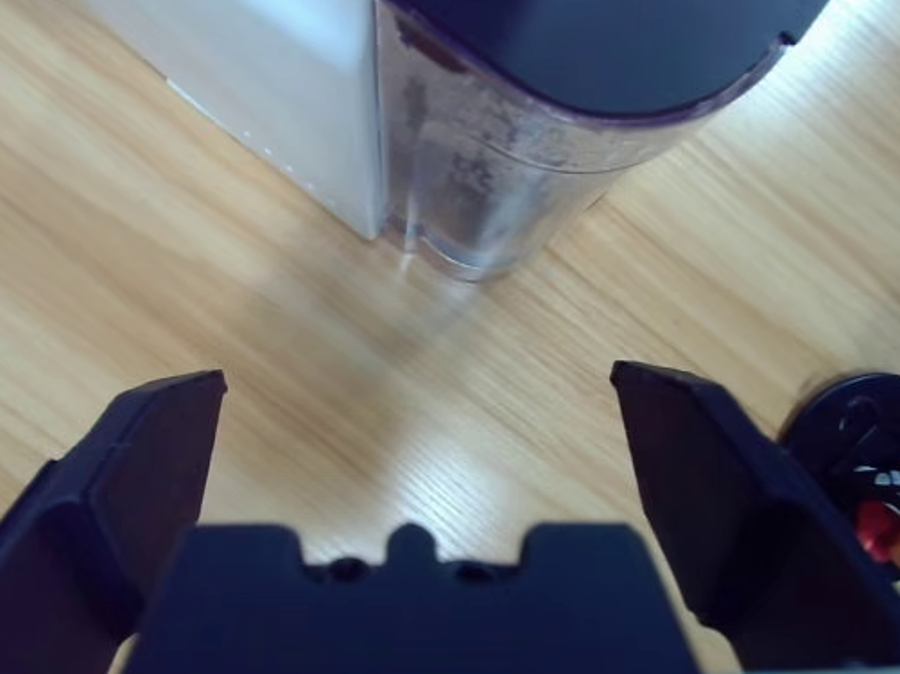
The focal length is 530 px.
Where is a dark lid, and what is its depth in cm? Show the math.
Position in the image: (606, 29)
Edges: (441, 30), (804, 30)
Apparent size = 804 - 441 = 363 px
Real size ≈ 7.0 cm
Distance = focal length × real size / apparent size = 530 × 7.0 / 363 = 10.2 cm
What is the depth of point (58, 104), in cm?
25.5
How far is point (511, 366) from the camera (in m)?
0.270
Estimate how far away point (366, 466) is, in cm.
26.9
